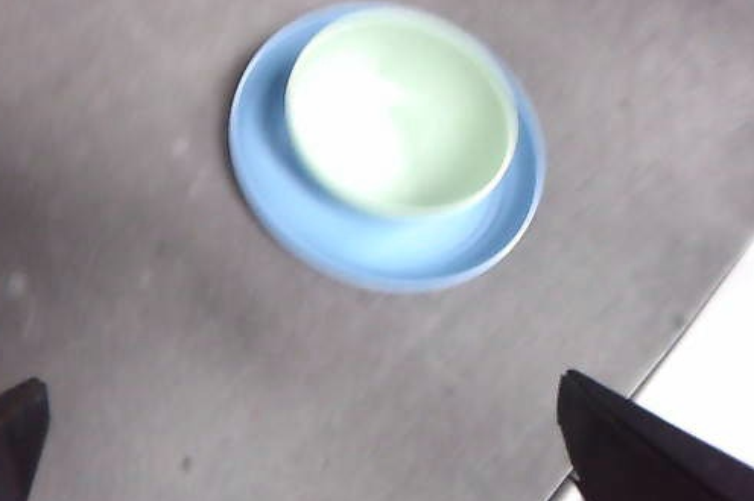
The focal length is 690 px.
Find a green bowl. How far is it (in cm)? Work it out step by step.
Position in the image: (402, 113)
Edge pixels: (286, 111), (516, 111)
Size in the image = 516 - 286 = 230 px
True size ≈ 14.2 cm
Depth = focal length · true size / size in the image = 690 · 14.2 / 230 = 42.6 cm
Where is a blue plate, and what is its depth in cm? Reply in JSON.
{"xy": [380, 254], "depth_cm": 42.6}
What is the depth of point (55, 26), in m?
0.451
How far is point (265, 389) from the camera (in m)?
0.389
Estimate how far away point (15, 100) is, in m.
0.427
